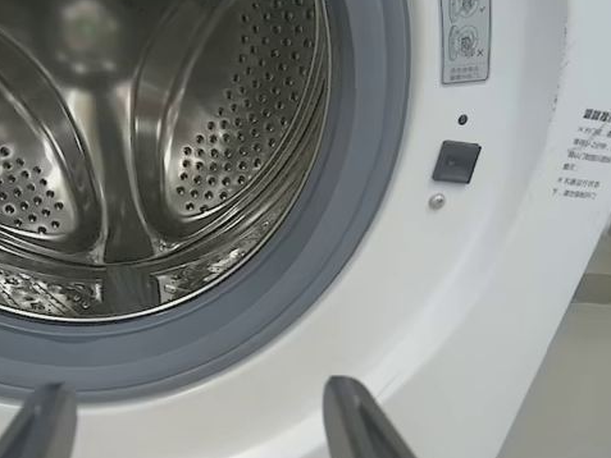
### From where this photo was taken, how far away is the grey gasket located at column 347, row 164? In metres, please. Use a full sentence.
The grey gasket located at column 347, row 164 has a depth from the camera of 0.338 metres.

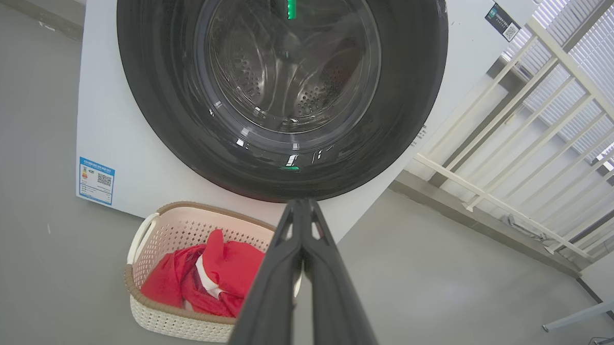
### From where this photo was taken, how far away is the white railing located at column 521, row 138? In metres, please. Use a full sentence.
The white railing located at column 521, row 138 has a depth from the camera of 1.573 metres.

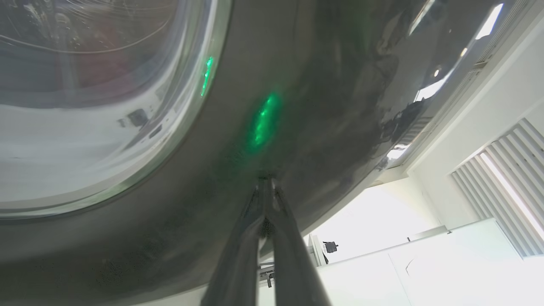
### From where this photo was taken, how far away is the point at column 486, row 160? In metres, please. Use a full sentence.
The point at column 486, row 160 has a depth from the camera of 1.909 metres.

